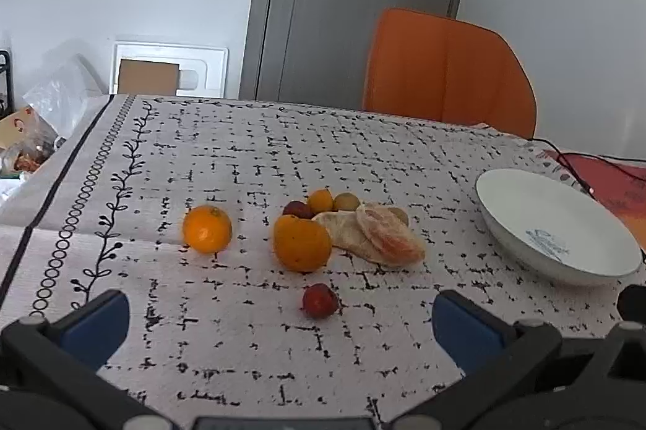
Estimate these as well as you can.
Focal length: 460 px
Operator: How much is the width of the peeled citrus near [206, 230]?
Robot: To grasp the peeled citrus near [206, 230], the gripper must open about 3.7 centimeters.
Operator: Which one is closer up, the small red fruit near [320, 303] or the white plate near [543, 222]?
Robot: Comparing the small red fruit near [320, 303] with the white plate near [543, 222], the nearer to the camera is the small red fruit.
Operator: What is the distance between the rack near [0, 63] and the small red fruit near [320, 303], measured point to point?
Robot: The distance separating the rack near [0, 63] and the small red fruit near [320, 303] is roughly 188.2 centimeters.
